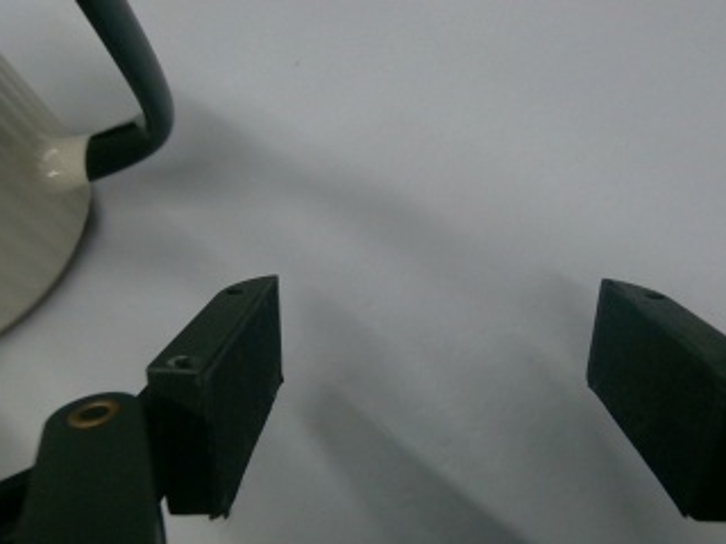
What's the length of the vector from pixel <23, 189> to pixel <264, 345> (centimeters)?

7.5

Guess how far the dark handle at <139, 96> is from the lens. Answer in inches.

4.1

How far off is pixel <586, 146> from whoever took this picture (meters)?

0.141

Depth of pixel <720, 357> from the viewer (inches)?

2.5

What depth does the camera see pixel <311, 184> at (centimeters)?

14.4

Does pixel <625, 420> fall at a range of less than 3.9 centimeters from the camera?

No

